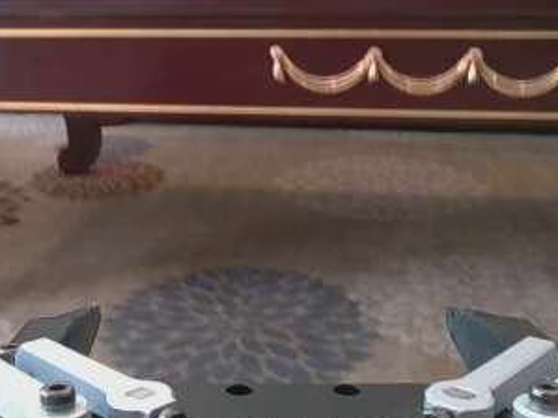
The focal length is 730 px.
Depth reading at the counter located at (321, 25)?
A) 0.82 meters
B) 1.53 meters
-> A
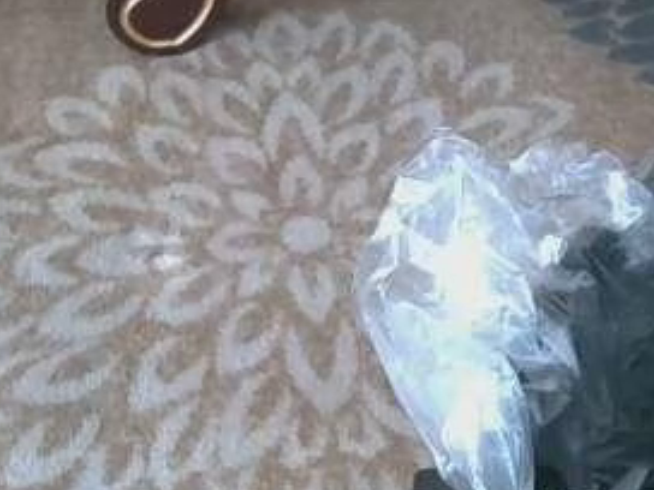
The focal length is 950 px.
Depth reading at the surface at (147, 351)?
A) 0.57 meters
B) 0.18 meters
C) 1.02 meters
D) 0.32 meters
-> A
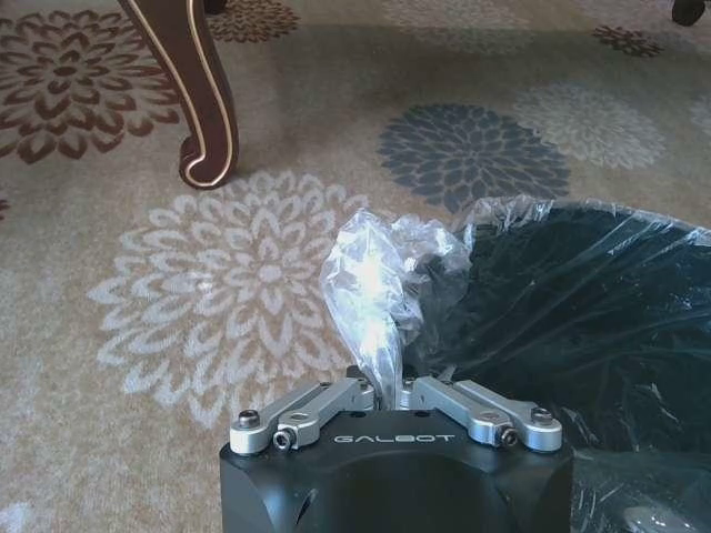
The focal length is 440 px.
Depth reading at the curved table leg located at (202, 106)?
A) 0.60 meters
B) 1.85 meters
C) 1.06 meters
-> A
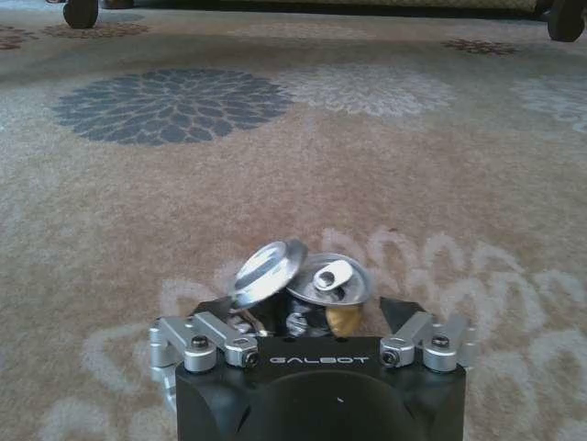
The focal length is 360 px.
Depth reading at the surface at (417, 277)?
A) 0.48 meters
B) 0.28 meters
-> B
